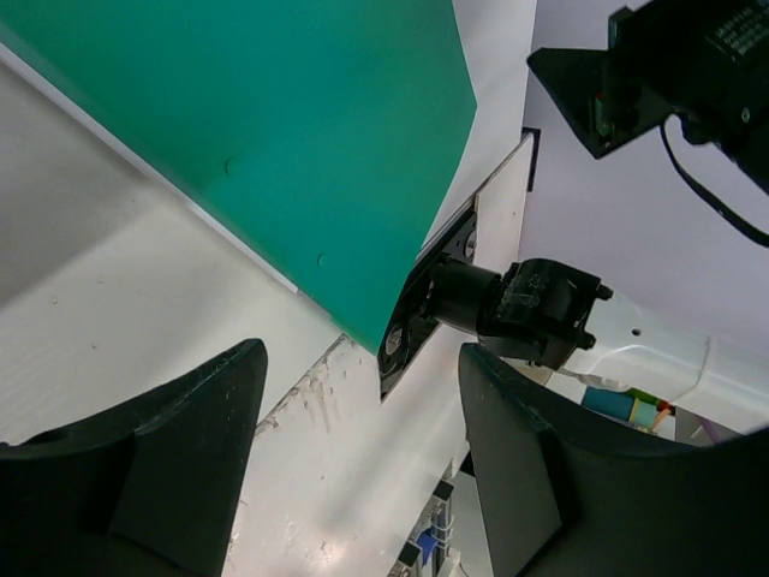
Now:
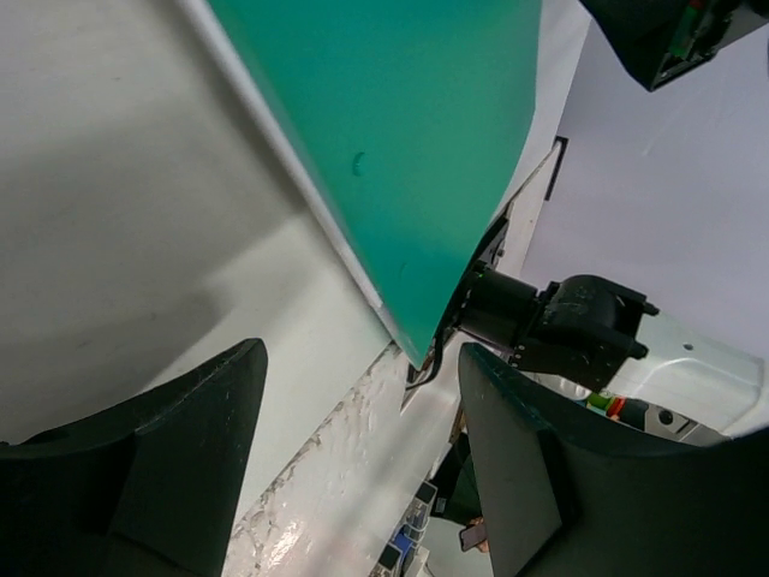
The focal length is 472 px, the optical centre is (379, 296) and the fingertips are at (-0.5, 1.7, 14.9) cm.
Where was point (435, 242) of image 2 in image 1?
[362, 234]
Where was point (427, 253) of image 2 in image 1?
[353, 244]
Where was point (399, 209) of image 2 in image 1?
[301, 205]
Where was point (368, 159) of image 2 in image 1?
[241, 162]
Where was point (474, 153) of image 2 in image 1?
[394, 150]
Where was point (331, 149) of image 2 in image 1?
[195, 157]
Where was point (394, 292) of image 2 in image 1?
[316, 280]
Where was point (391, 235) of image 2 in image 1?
[296, 228]
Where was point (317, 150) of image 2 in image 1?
[179, 158]
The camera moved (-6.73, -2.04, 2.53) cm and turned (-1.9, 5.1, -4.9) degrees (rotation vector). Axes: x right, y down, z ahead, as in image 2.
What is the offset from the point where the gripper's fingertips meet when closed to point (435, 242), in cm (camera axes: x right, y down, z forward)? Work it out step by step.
Match in image 1: (362, 234)
Lens distortion: small
With the camera's turn undone = (362, 234) rotated by (1.9, -5.1, 4.9) degrees = (326, 214)
Disparity in x = 326 − 435 = -109 px
Pixels from centre = 326 − 379 = -53 px
Depth = (focal length × move right − pixels from centre × move ahead) ÷ disparity = (472 × (-6.73) − (-53) × 2.53) ÷ (-109) = (-3176.56 − (-134.09)) ÷ (-109) = -3042.47 ÷ (-109) = 27.9 cm
Right of the camera = (x − centre x) × depth ÷ focal length = (435 − 379) × 27.9 ÷ 472 = 3.3 cm
Down from the camera = (y − centre y) × depth ÷ focal length = (242 − 296) × 27.9 ÷ 472 = -3.2 cm
Offset = (right, down, depth) − fingertips = (3.3, -3.2, 27.9) − (-0.5, 1.7, 14.9) = (3.8, -4.9, 13.0) cm
Would the fingertips close on that exact spot? no
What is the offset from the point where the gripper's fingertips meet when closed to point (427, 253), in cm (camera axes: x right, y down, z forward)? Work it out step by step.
Match in image 1: (353, 244)
Lens distortion: small
With the camera's turn undone = (353, 244) rotated by (1.9, -5.1, 4.9) degrees = (316, 224)
Disparity in x = 316 − 427 = -111 px
Pixels from centre = 316 − 379 = -63 px
Depth = (focal length × move right − pixels from centre × move ahead) ÷ disparity = (472 × (-6.73) − (-63) × 2.53) ÷ (-111) = (-3176.56 − (-159.39)) ÷ (-111) = -3017.17 ÷ (-111) = 27.2 cm
Right of the camera = (x − centre x) × depth ÷ focal length = (427 − 379) × 27.2 ÷ 472 = 2.8 cm
Down from the camera = (y − centre y) × depth ÷ focal length = (253 − 296) × 27.2 ÷ 472 = -2.5 cm
Offset = (right, down, depth) − fingertips = (2.8, -2.5, 27.2) − (-0.5, 1.7, 14.9) = (3.3, -4.2, 12.3) cm
Would the fingertips close on that exact spot? no
